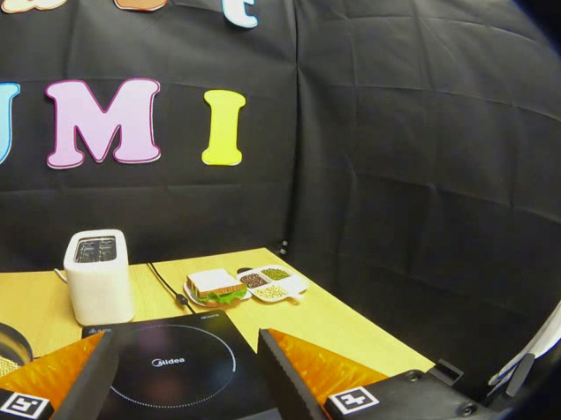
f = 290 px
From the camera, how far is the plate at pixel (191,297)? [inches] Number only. 22.9
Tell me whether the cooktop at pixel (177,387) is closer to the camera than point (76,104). Yes
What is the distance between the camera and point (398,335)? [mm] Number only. 928
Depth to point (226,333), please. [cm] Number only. 42.6
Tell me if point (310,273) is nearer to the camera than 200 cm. Yes
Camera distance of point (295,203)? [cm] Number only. 118.9
